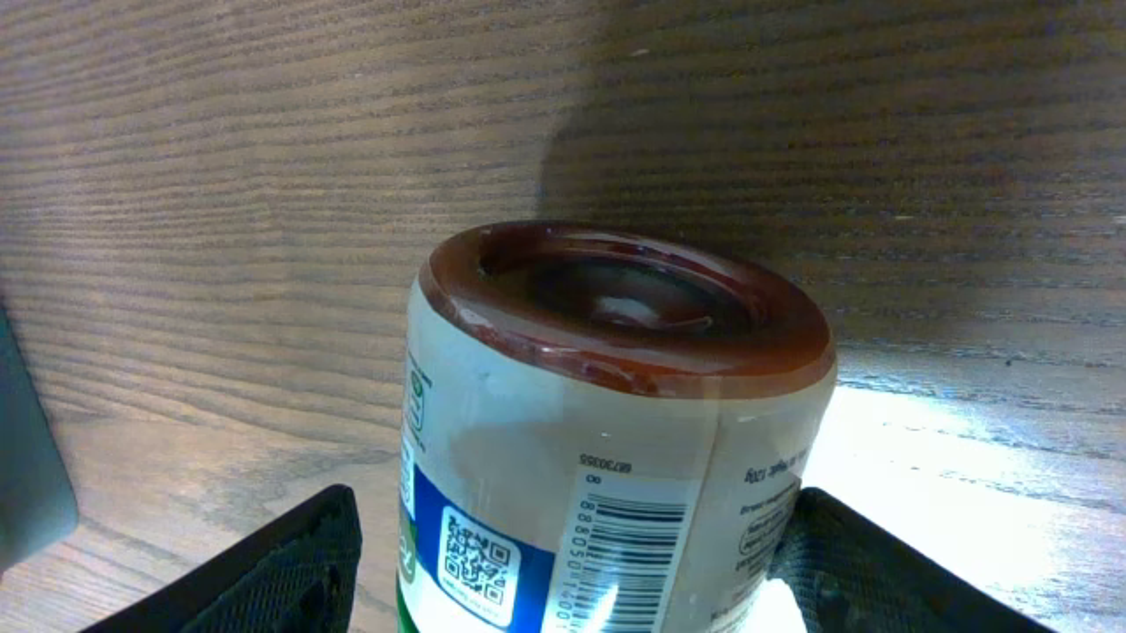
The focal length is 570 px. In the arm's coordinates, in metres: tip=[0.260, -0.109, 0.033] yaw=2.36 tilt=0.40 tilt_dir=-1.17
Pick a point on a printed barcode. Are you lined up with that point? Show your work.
Printed barcode: at (616, 563)
Where the gripper would land: (562, 518)
Gap right in the picture ≈ 0.015 m
Gap up in the picture ≈ 0.009 m, after correcting for the viewing angle (in raw pixels, the point is below the landing spot)
Picture right, in the arm's axes = (cos(yaw), sin(yaw)) = (cos(2.36), sin(2.36)) = (-0.710, 0.704)
Picture up, in the arm's axes = (-sin(yaw), cos(yaw)) = (-0.704, -0.710)
Move = gap right * picture right + gap up * picture up = 0.015 * (-0.710, 0.704) + 0.009 * (-0.704, -0.710) = (-0.017, 0.004) m
Goal = tip + move = (0.260, -0.109) + (-0.017, 0.004) = (0.243, -0.105) m
Length of the move = sqrt((-0.017)^2 + 0.004^2) = 0.017 m
Lined up (within 0.02 m)? 0.017 < 0.02, so yes
